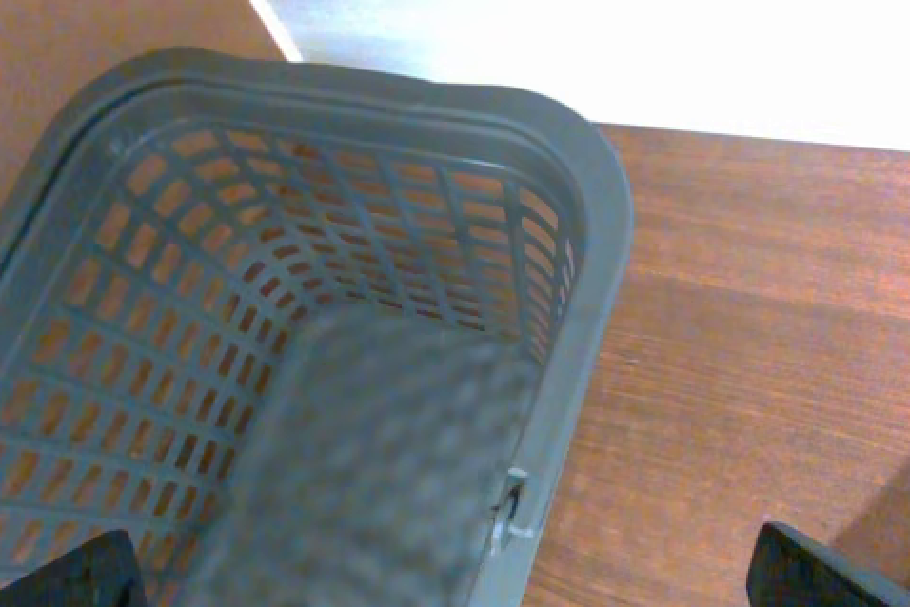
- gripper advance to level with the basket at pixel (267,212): 363 mm
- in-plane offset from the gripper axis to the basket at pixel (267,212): left by 127 mm, down by 37 mm
